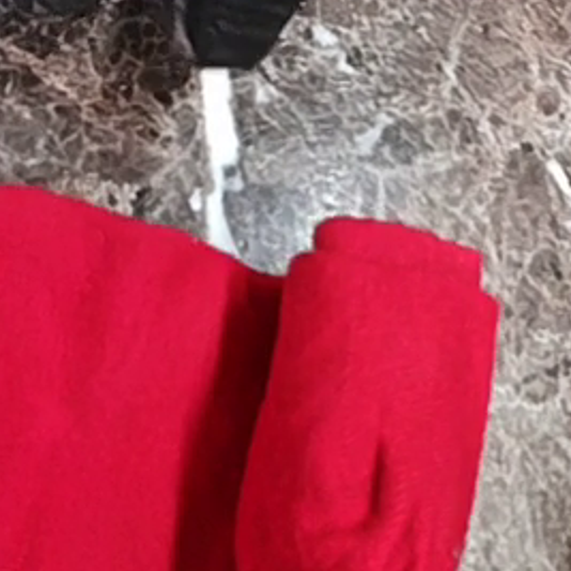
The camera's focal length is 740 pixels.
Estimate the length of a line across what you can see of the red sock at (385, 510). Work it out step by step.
True size ~ 2.8 cm
Edges: (243, 482), (468, 527)
Size in the image = sqrt((468 - 243)**2 + (527 - 482)**2) = 229 px
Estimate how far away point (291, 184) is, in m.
0.123
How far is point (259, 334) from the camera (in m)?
0.105
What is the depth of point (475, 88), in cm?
14.6
